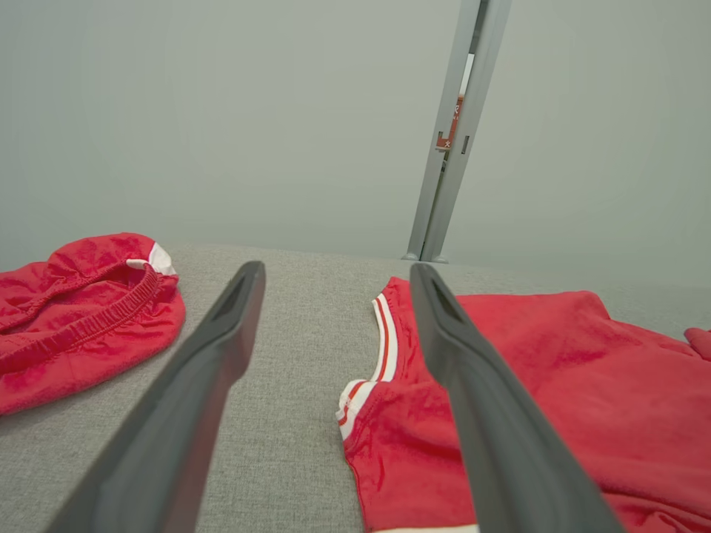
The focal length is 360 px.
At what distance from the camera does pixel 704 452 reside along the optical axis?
0.878 feet

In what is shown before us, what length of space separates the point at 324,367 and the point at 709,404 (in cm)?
30.9

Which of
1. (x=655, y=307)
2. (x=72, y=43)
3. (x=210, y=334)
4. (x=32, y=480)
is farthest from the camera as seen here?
(x=72, y=43)

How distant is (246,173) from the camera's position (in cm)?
70.9

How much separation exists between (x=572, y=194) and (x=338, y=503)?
0.791 m

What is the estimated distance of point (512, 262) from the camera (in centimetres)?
84.8

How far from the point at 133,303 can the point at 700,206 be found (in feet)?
3.570

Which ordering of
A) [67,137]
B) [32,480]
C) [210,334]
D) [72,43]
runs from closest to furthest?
[210,334]
[32,480]
[72,43]
[67,137]

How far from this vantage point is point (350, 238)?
79.4 cm

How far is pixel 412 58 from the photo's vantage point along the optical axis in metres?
0.637

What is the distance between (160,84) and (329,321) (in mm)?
583

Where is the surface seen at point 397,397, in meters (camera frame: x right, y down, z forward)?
(0.027, 0.087, 0.244)

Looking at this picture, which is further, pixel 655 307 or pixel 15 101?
pixel 15 101

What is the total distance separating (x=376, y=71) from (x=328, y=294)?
1.532 ft

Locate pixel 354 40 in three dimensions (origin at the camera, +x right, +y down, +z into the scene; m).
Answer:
(-0.001, -0.396, 0.616)

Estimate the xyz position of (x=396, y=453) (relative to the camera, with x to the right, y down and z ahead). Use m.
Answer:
(0.026, 0.118, 0.232)

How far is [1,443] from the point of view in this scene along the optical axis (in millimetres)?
198

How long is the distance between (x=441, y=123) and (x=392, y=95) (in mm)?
109

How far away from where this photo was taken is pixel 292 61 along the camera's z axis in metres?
0.622

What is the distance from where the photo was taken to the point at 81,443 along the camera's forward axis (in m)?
0.207

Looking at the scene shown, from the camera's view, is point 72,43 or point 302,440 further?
point 72,43

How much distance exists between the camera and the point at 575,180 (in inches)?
30.24
